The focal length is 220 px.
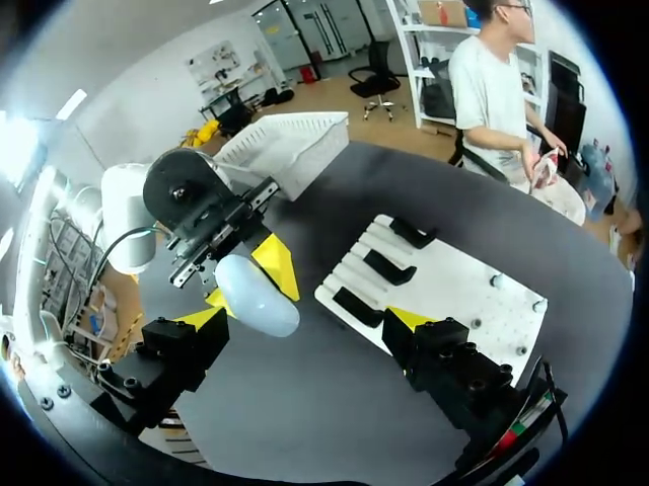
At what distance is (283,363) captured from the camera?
0.243 meters

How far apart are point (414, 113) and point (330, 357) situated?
94.24 inches

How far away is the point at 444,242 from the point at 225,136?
3204mm

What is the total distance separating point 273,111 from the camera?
326.3cm

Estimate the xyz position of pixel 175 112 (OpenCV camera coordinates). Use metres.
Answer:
(-2.499, -2.261, 2.852)

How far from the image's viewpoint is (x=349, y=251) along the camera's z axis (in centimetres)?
30.9

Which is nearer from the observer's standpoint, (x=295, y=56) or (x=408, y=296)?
(x=408, y=296)

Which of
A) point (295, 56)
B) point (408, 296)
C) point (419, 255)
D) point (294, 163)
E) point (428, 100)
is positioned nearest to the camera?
point (408, 296)

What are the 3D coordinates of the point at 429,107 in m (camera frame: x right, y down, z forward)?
(1.031, -1.138, 1.442)

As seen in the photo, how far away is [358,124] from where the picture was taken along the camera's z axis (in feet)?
6.569

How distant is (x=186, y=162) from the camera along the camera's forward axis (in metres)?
0.145

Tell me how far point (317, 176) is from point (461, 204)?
0.289 metres

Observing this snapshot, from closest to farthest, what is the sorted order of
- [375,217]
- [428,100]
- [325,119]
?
[375,217]
[325,119]
[428,100]

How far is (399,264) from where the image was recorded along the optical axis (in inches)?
10.27

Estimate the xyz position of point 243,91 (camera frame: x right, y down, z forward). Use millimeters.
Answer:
(-1402, -2955, 3492)

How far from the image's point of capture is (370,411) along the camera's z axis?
0.172 meters

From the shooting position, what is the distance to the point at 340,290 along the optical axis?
247 mm

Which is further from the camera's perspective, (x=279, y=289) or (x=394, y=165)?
(x=394, y=165)

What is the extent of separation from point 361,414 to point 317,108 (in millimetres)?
3164

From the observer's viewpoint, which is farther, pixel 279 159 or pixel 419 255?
pixel 279 159

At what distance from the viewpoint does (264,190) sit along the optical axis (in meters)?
0.186

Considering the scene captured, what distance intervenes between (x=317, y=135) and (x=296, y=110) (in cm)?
303.1

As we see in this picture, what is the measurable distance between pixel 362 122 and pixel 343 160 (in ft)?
6.362
